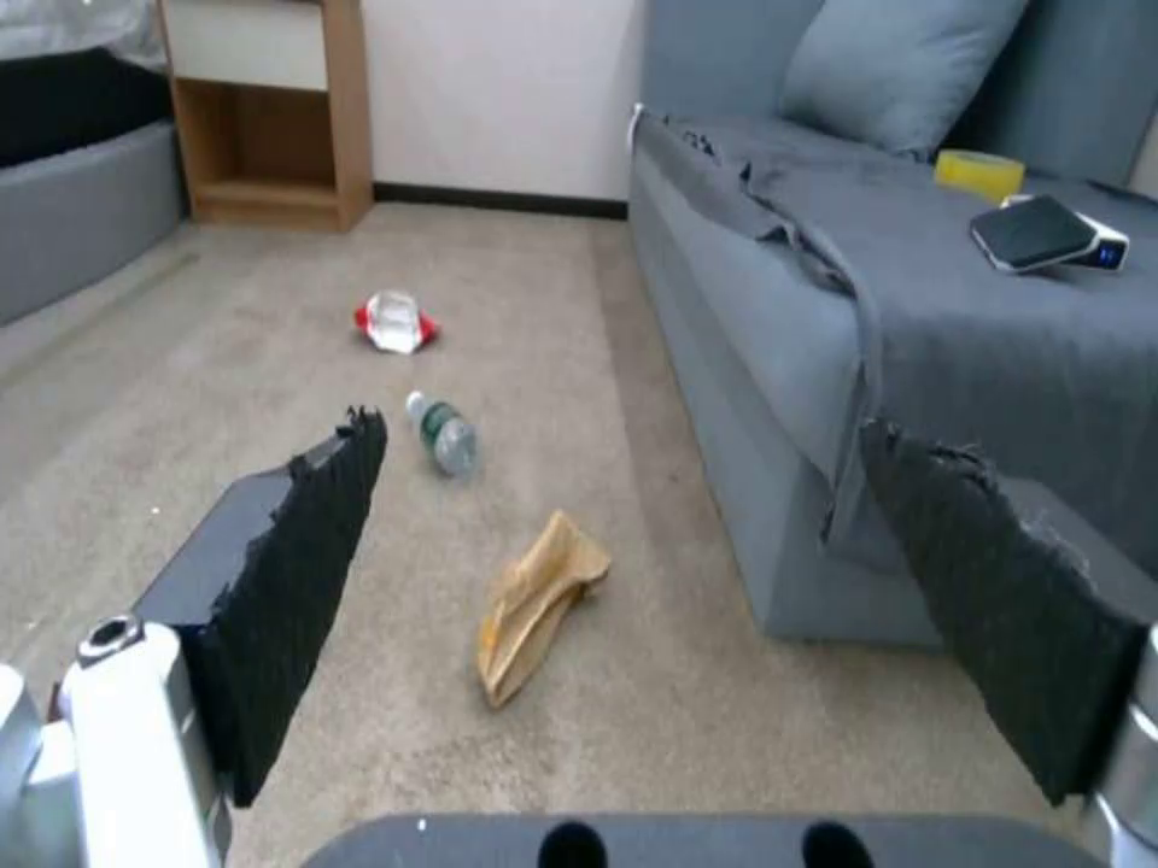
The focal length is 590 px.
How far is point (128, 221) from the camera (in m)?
1.307
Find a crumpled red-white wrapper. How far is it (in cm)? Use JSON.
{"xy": [393, 322], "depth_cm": 110.6}
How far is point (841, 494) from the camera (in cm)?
50.0
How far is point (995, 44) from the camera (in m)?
1.073
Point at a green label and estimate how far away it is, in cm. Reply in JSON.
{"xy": [444, 433], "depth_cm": 80.2}
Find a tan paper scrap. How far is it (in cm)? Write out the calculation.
Position in the image: (534, 603)
Edge pixels: (479, 675), (586, 533)
Span in the image = √((586 − 479)² + (675 − 533)²) = 178 px
Physical span ≈ 17.9 cm
Depth = focal length × physical span ÷ span in the image = 590 × 17.9 ÷ 178 = 59.3 cm
